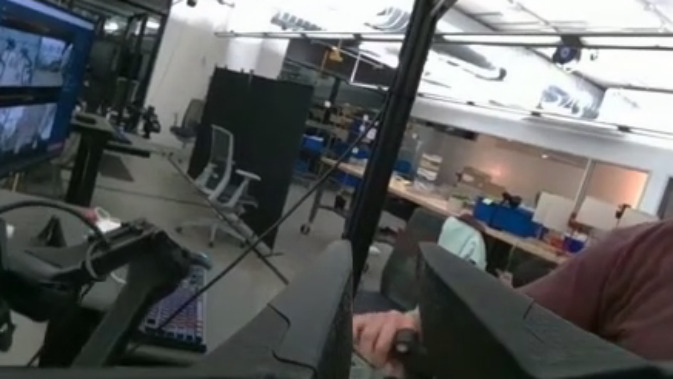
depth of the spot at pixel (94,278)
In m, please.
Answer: 0.57 m
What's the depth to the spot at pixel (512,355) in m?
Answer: 0.06 m
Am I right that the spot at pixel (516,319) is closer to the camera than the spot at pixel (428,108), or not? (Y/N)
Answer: Y
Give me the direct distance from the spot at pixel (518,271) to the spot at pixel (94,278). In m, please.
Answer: 3.29 m
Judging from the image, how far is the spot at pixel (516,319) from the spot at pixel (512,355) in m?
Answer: 0.01 m
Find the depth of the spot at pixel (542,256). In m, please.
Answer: 3.26 m
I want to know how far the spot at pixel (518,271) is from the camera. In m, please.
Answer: 3.45 m
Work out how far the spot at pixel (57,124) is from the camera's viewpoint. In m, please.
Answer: 1.40 m
